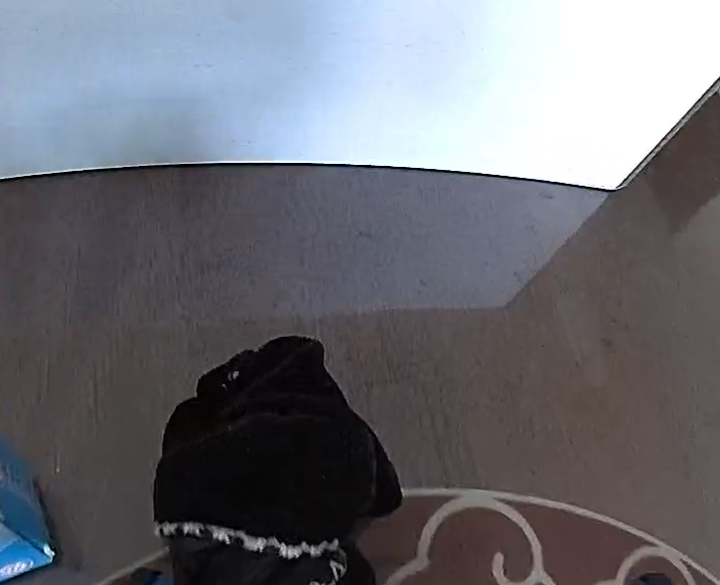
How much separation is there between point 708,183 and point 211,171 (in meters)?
0.225

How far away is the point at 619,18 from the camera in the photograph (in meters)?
0.147

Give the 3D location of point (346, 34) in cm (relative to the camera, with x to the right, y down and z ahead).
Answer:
(-0.4, -6.6, 14.5)

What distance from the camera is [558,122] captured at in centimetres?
18.6

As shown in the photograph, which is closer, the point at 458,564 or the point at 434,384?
the point at 458,564

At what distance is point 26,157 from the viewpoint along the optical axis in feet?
0.500

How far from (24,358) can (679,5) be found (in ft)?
0.639

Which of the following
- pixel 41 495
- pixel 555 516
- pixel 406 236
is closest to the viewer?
pixel 41 495

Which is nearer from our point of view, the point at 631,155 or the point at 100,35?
the point at 100,35

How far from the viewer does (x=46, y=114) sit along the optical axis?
14.2cm

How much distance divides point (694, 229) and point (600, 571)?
0.157 metres

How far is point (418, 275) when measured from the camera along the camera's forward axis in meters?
0.174

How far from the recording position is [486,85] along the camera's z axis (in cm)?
16.9

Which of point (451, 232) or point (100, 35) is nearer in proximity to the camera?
point (100, 35)

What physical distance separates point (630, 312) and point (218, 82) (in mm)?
148

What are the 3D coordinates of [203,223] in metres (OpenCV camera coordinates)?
(-0.043, -0.020, 0.165)

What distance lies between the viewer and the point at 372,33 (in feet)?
0.478

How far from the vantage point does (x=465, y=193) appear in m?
0.198

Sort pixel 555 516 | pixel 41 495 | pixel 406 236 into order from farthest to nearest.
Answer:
pixel 406 236 → pixel 555 516 → pixel 41 495

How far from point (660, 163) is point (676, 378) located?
0.370 feet

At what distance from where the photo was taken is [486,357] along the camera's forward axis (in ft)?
0.547

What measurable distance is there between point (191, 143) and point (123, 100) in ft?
0.085

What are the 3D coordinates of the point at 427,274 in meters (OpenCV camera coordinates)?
(0.019, -0.005, 0.176)
